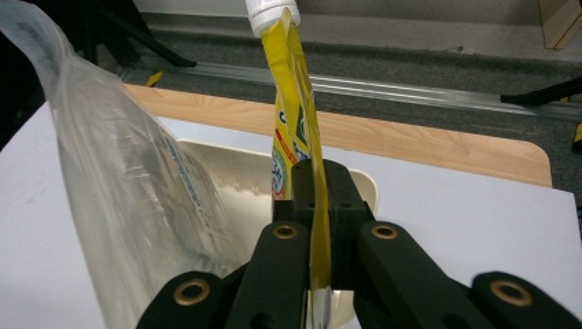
### For this image, determine the depth of the spot at pixel (457, 104).
~111.5 cm.

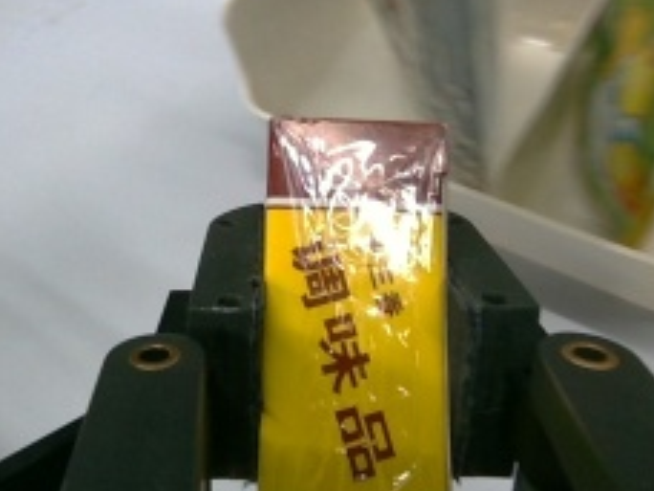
### For this image, determine the depth of the tray at (566, 254).
~24.4 cm.

